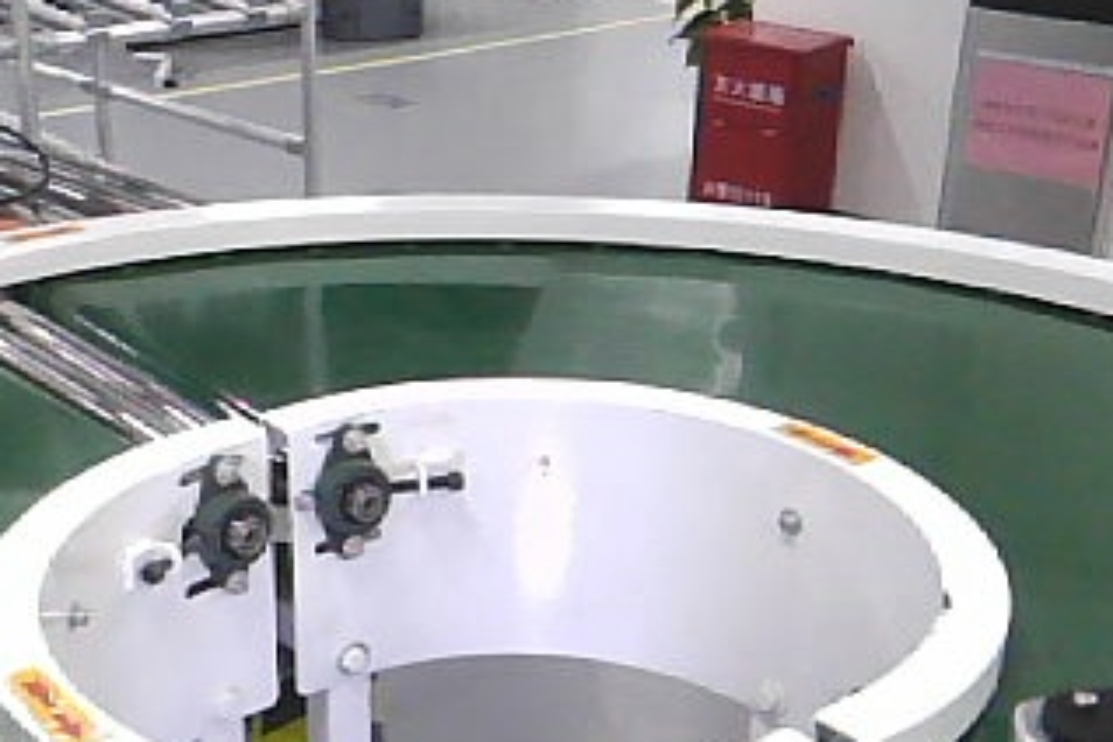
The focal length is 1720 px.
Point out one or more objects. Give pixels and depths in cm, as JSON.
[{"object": "black water dispenser", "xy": [1058, 96], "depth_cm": 332.0}, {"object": "white inner conveyor ring", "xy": [435, 642], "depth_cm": 140.5}]
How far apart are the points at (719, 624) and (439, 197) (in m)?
0.676
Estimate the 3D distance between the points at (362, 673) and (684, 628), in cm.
26.0
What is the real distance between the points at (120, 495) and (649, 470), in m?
0.409
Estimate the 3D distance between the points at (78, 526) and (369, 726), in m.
0.372
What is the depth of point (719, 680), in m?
1.355
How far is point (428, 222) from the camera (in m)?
1.807
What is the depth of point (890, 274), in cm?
169.8
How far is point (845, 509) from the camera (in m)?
1.195
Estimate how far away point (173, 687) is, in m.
1.263
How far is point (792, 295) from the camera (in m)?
1.741
